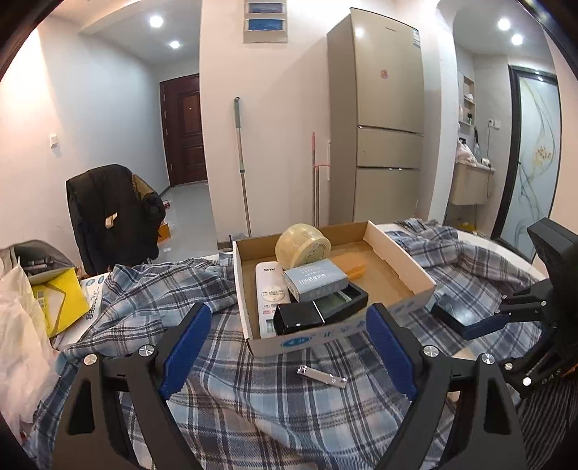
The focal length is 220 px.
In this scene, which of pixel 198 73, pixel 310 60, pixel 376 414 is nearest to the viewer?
pixel 376 414

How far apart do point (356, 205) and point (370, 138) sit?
1.416ft

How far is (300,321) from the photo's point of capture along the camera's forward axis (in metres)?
0.202

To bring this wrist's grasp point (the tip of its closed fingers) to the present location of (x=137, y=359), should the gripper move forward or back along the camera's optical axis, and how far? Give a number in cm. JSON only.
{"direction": "back", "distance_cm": 6.9}

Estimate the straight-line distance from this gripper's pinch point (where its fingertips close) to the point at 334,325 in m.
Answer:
0.099

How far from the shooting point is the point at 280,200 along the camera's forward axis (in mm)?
1722

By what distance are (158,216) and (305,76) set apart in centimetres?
140.3

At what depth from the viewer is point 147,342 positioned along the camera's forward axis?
185 millimetres

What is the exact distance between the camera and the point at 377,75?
0.934 metres

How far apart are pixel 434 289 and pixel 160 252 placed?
80.98 inches

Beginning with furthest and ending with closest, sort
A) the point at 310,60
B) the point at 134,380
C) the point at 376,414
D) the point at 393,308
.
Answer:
1. the point at 310,60
2. the point at 393,308
3. the point at 376,414
4. the point at 134,380

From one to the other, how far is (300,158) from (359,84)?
749 millimetres

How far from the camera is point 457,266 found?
0.322 meters

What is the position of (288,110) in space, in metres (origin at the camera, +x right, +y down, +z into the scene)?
(-0.002, -0.971, 1.403)

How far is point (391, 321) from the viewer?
9.1cm

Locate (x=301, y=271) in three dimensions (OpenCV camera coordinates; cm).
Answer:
(1.5, 3.3, 26.4)

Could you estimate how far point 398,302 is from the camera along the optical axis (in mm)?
221

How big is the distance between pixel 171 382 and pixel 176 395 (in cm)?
16.0

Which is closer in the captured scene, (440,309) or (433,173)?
(440,309)

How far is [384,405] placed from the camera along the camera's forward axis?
0.154 meters

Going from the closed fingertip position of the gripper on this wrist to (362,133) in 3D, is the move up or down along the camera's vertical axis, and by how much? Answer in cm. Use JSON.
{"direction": "up", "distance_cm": 66.9}

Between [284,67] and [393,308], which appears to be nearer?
[393,308]

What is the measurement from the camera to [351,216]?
4.672 ft

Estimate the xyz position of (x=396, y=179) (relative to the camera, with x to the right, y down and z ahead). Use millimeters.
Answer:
(704, -424, 1294)

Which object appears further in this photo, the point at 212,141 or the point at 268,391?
the point at 212,141

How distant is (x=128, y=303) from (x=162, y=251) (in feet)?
5.960

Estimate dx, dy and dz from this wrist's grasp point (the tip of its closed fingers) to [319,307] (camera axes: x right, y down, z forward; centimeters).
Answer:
(3.4, 3.4, 10.4)
